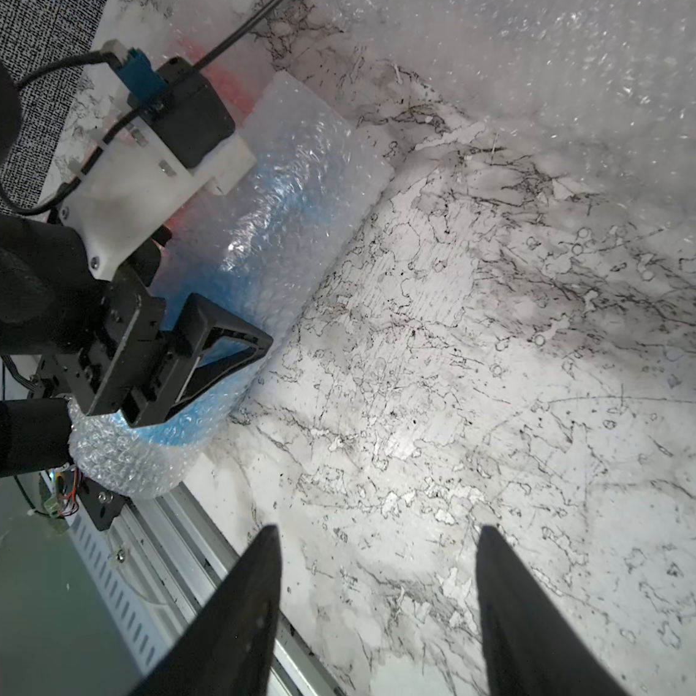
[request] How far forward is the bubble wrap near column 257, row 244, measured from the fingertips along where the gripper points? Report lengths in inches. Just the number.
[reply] 6.7
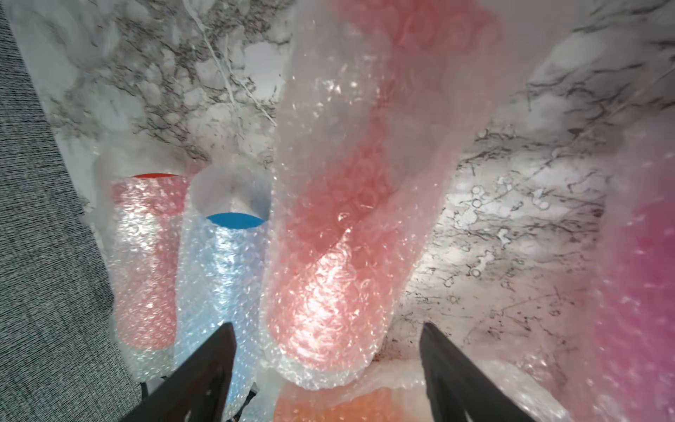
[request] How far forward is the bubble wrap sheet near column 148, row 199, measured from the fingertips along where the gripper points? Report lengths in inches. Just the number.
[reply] 4.4
